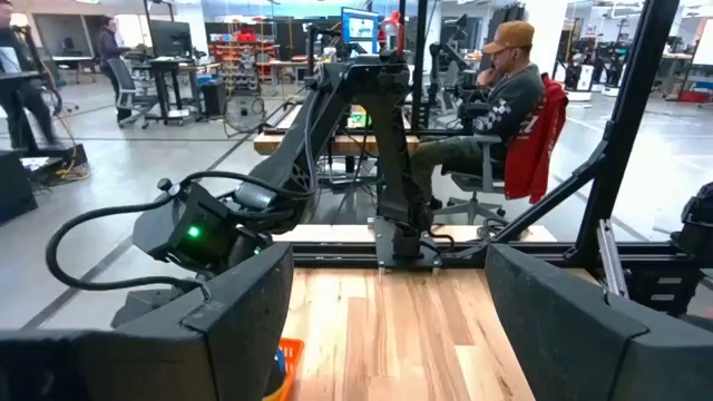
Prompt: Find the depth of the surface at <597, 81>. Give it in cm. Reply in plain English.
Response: 507 cm from the camera.

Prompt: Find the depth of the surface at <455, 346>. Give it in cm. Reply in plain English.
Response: 55 cm from the camera.

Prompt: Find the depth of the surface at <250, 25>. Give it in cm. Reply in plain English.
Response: 491 cm from the camera.

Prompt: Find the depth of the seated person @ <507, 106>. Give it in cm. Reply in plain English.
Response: 203 cm from the camera.

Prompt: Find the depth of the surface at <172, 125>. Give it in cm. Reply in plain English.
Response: 533 cm from the camera.

